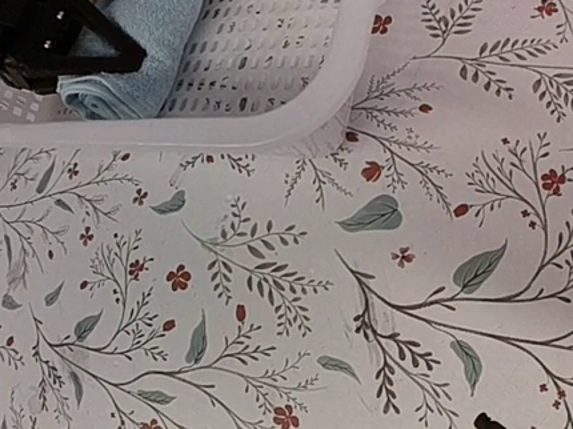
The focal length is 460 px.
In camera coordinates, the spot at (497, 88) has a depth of 0.225 m.
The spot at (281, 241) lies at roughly 0.249 m from the camera.
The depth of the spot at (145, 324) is 0.268 m.
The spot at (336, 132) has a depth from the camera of 0.243 m.
